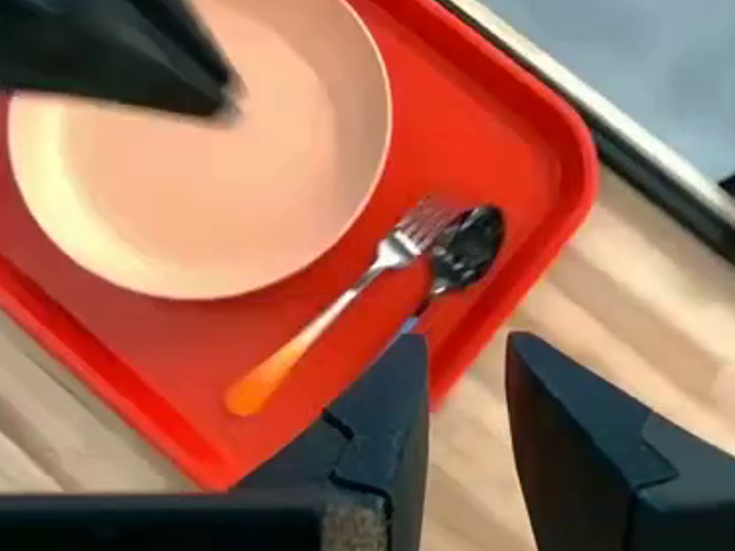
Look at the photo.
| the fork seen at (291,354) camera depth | 43.9 cm |
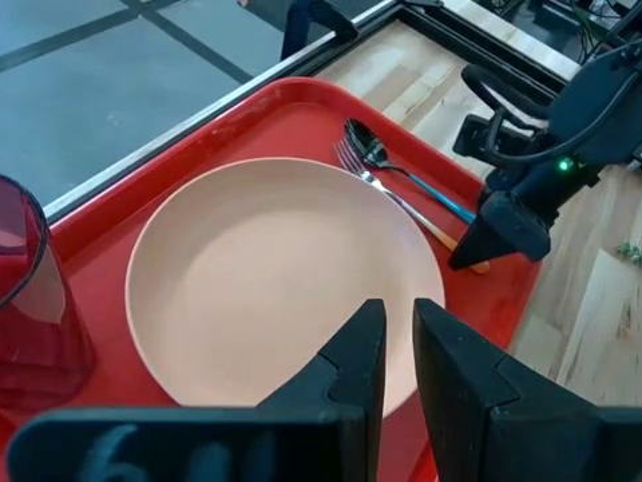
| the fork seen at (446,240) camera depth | 44.0 cm |
